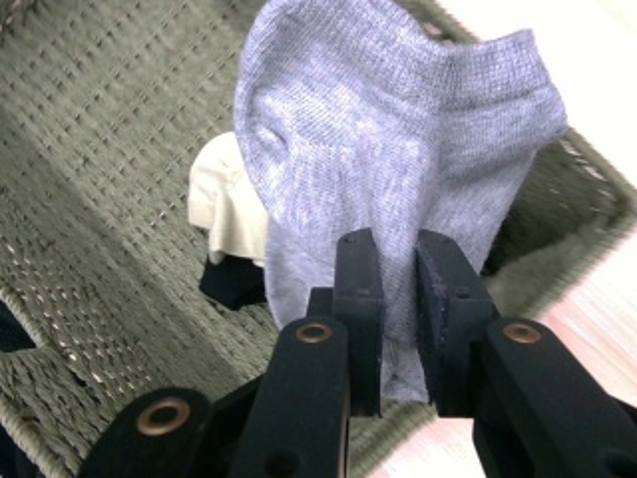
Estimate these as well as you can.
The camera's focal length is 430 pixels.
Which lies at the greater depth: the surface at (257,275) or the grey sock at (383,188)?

the surface at (257,275)

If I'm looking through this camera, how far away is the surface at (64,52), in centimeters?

34 centimeters

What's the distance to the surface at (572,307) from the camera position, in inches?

11 inches

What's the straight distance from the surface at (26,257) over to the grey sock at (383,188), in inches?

11 inches

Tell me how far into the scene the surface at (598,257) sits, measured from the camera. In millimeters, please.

159 millimeters

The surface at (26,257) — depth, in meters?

0.30 meters

